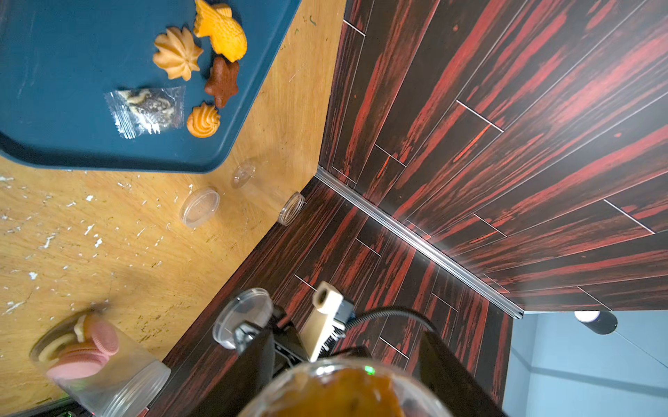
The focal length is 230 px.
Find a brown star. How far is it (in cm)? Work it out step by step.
Pixel: (221, 87)
Edge pixels: (209, 78), (238, 88)
Size in pixels = sqrt((238 - 209)**2 + (88 - 78)**2) = 31 px
Physical size ~ 3.4 cm
Depth = focal length * physical size / size in pixels = 230 * 3.4 / 31 = 25.2 cm
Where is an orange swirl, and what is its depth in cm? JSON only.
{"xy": [205, 117], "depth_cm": 27.4}
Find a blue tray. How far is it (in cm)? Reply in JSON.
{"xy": [77, 49], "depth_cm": 16.0}
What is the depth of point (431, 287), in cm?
87.2
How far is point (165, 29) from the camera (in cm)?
19.9
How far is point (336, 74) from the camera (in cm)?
58.1
